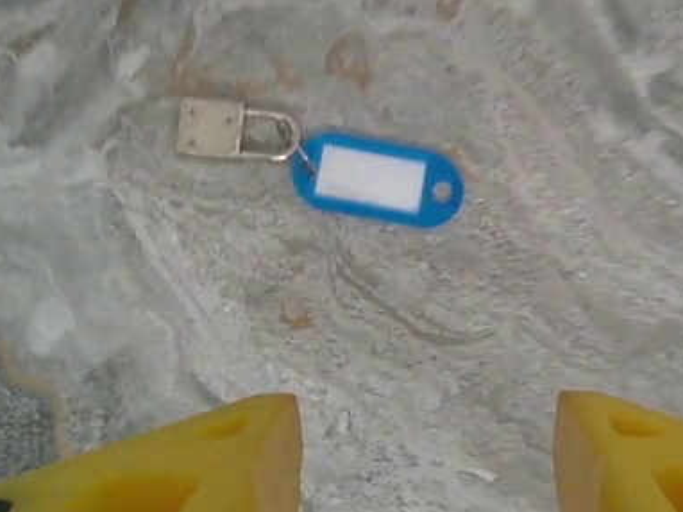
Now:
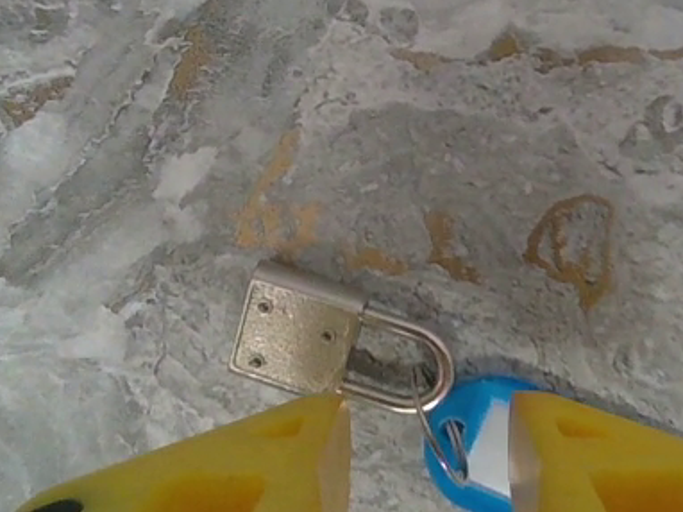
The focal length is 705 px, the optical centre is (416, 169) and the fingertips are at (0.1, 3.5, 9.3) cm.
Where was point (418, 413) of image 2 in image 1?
[285, 161]
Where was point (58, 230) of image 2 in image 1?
[56, 109]
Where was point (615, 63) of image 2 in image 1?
out of view
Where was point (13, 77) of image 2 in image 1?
[20, 28]
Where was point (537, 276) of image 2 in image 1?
[334, 79]
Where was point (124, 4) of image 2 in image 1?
out of view
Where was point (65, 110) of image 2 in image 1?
[54, 40]
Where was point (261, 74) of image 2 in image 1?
[169, 3]
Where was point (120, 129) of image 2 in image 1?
[90, 45]
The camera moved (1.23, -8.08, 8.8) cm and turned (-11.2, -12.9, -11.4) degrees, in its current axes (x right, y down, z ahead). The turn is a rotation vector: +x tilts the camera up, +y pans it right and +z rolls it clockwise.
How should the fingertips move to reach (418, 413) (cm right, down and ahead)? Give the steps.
In image 1: (285, 161)
Lens distortion: small
Without the rotation = (285, 161) rotated by (11.2, 12.9, 11.4) degrees = (462, 12)
Disparity in y = 12 - 413 = -401 px
Pixels from centre = 12 - 169 = -157 px
Depth = (focal length × move down - pixels from centre × move ahead) / disparity = (705 × (-8.08) - (-157) × 8.8) / (-401) = (-5696.4 - (-1381.6)) / (-401) = -4314.8 / (-401) = 10.8 cm
Right of the camera = (x - centre x) × depth / focal length = (418 - 416) × 10.8 / 705 = 0.0 cm
Down from the camera = (y - centre y) × depth / focal length = (413 - 169) × 10.8 / 705 = 3.7 cm
Offset = (right, down, depth) - fingertips = (0.0, 3.7, 10.8) - (0.1, 3.5, 9.3) = (-0.1, 0.2, 1.5) cm
Between the fingers? maybe
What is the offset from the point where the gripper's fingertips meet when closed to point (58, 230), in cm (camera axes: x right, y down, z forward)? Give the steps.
In image 1: (56, 109)
Lens distortion: small
Without the rotation = (56, 109) rotated by (11.2, 12.9, 11.4) degrees = (258, -76)
Disparity in y = -76 - 230 = -306 px
Pixels from centre = -76 - 169 = -245 px
Depth = (focal length × move down - pixels from centre × move ahead) / disparity = (705 × (-8.08) - (-245) × 8.8) / (-306) = (-5696.4 - (-2156)) / (-306) = -3540.4 / (-306) = 11.6 cm
Right of the camera = (x - centre x) × depth / focal length = (58 - 416) × 11.6 / 705 = -5.9 cm
Down from the camera = (y - centre y) × depth / focal length = (230 - 169) × 11.6 / 705 = 1.0 cm
Offset = (right, down, depth) - fingertips = (-5.9, 1.0, 11.6) - (0.1, 3.5, 9.3) = (-6.0, -2.5, 2.3) cm
Between the fingers? no
